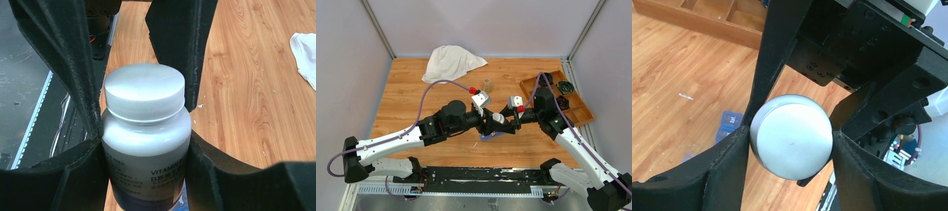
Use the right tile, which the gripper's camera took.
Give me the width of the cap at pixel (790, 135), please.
about 1.7 in
